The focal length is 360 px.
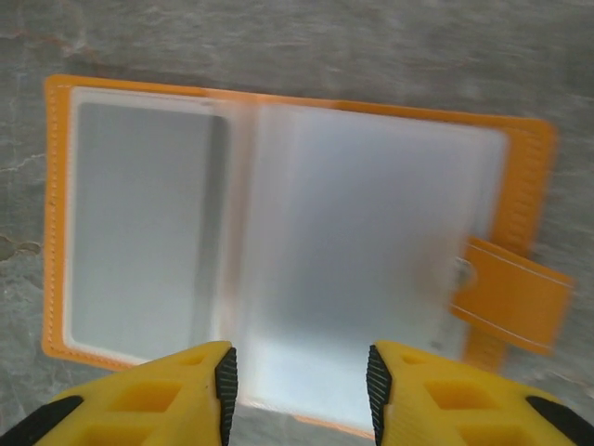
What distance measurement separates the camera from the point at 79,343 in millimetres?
132

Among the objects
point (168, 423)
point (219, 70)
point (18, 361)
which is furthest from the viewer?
point (18, 361)

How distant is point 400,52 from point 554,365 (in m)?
0.10

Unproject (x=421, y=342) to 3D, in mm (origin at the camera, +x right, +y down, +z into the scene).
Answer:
(33, 34, 100)

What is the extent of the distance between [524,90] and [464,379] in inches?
3.09

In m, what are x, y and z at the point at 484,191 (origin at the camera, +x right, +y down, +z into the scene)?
(0.048, -0.007, 0.094)

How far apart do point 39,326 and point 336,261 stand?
0.431 feet

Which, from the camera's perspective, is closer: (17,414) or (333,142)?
(333,142)

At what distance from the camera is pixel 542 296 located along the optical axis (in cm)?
9.1

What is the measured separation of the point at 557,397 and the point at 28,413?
0.20 meters

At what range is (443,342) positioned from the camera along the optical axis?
100 millimetres

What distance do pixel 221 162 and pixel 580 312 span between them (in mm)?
114

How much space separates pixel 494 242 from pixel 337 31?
0.08 m

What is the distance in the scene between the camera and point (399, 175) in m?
0.10

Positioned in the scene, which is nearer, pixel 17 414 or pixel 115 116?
pixel 115 116

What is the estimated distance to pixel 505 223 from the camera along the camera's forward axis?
9.8 cm

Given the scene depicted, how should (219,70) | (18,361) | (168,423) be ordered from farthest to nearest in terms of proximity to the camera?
(18,361)
(219,70)
(168,423)

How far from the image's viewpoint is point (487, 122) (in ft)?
0.33

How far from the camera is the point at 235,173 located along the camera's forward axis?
4.37 inches

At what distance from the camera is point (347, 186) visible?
100mm

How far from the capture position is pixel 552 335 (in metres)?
0.09

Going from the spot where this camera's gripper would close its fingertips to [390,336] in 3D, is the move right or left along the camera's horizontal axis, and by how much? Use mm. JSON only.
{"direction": "right", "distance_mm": 25}

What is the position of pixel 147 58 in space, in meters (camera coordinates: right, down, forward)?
(-0.053, -0.055, 0.123)

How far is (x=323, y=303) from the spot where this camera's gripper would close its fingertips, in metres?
0.02

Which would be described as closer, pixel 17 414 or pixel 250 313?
pixel 250 313

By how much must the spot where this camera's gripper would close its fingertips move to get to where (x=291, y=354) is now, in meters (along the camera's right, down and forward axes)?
(-0.003, 0.006, 0.017)

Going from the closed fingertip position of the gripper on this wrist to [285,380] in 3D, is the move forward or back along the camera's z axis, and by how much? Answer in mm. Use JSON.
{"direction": "forward", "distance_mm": 19}
